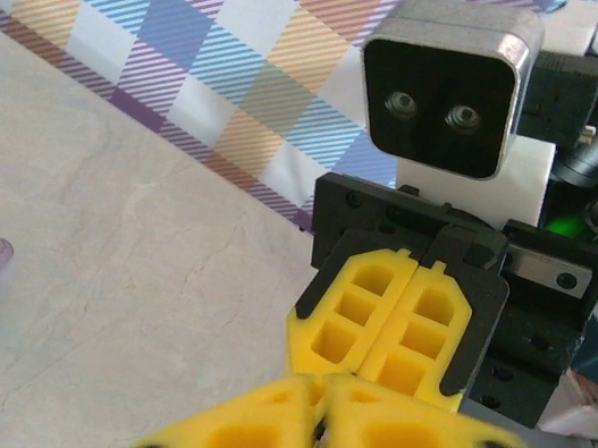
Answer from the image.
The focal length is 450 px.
So how far away from us is the surface at (372, 184) in this picture?
[A] 12.2 in
[B] 3.6 in
[C] 6.6 in
[D] 2.0 in
[C] 6.6 in

So how far away from us is the surface at (127, 251) in this picture?
[A] 38.6 in
[B] 4.7 in
[C] 9.5 in
[D] 19.1 in
[D] 19.1 in

So how far away from us is the surface at (385, 120) in this picture?
[A] 10.6 in
[B] 21.0 in
[C] 5.3 in
[D] 41.7 in
[C] 5.3 in

So how far away from us is the surface at (171, 86) in this picture?
[A] 92.3 in
[B] 50.4 in
[C] 27.5 in
[C] 27.5 in

So how far away from us is the surface at (250, 303) in this picture?
[A] 11.1 in
[B] 21.0 in
[B] 21.0 in

So how far away from us is the surface at (352, 152) in this picture?
[A] 17.8 in
[B] 27.7 in
[B] 27.7 in

